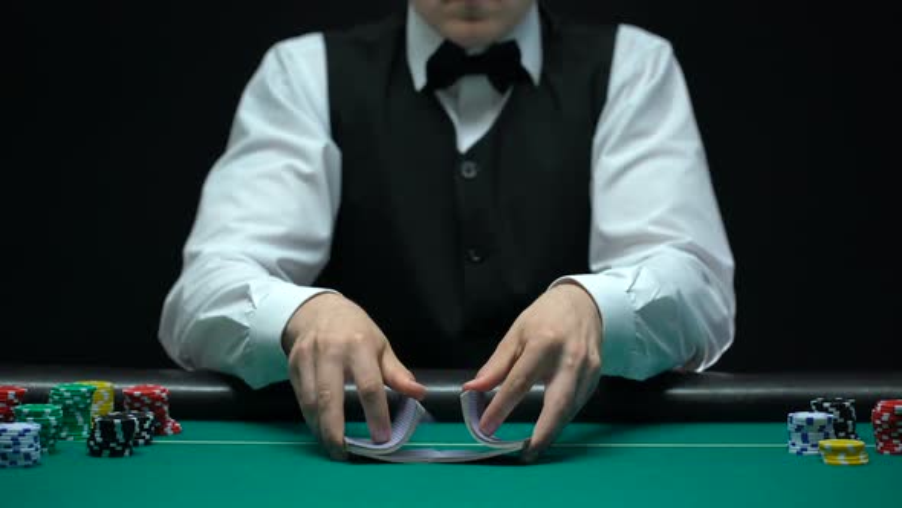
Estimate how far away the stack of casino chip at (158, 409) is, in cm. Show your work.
Edge pixels: (122, 389), (181, 431)
True size: about 10.1 cm
Size in the image = sqrt((181 - 122)^2 + (431 - 389)^2) = 72 px
Focal length: about 1580 px
Distance = focal length * true size / size in the image = 1580 * 10.1 / 72 = 221.6 cm
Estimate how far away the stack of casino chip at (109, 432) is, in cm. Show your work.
Edge pixels: (88, 434), (135, 434)
True size: about 6.0 cm
Size in the image = 135 - 88 = 47 px
Distance = focal length * true size / size in the image = 1580 * 6.0 / 47 = 201.7 cm
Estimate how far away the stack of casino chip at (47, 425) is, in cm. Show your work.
Edge pixels: (44, 403), (44, 452)
True size: about 6.5 cm
Size in the image = 452 - 403 = 49 px
Distance = focal length * true size / size in the image = 1580 * 6.5 / 49 = 209.6 cm
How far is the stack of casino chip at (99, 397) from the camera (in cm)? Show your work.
Edge pixels: (93, 380), (93, 418)
True size: about 5.4 cm
Size in the image = 418 - 380 = 38 px
Distance = focal length * true size / size in the image = 1580 * 5.4 / 38 = 224.5 cm
